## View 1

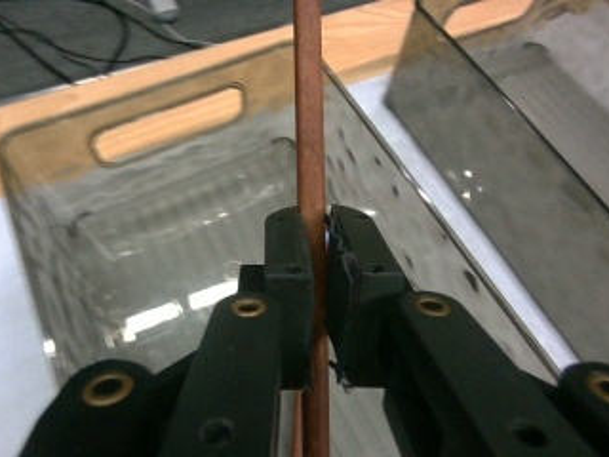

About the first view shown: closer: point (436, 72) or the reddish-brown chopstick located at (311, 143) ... the reddish-brown chopstick located at (311, 143)
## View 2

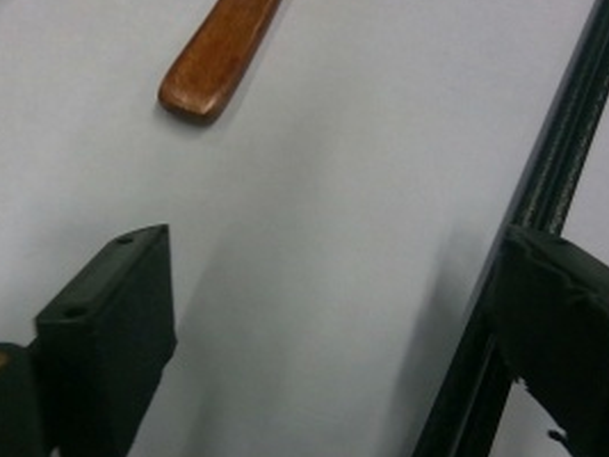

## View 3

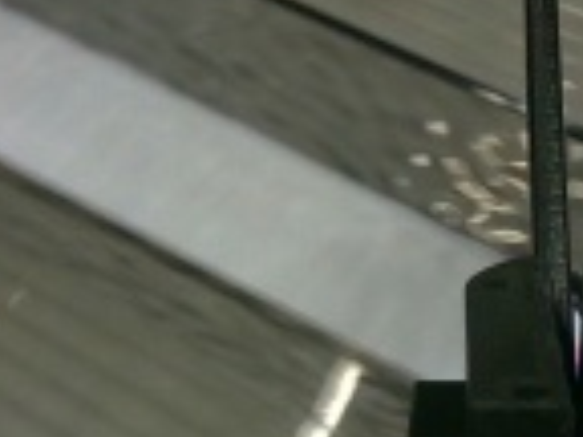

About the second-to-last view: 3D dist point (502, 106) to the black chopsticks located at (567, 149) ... 1.9 cm
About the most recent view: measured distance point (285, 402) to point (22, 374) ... 7.9 cm
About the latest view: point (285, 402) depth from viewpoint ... 24.4 cm
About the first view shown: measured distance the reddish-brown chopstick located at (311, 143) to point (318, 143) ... 0.2 cm
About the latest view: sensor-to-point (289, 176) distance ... 28.6 cm
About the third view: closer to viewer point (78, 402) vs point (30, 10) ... point (78, 402)
